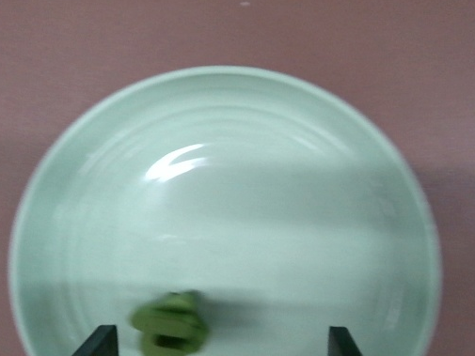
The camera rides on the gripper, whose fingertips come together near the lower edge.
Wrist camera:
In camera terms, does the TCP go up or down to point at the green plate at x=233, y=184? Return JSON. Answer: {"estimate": "up"}
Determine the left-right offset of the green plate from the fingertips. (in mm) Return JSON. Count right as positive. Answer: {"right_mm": 4}
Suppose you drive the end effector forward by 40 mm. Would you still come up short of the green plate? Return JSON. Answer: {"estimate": false}
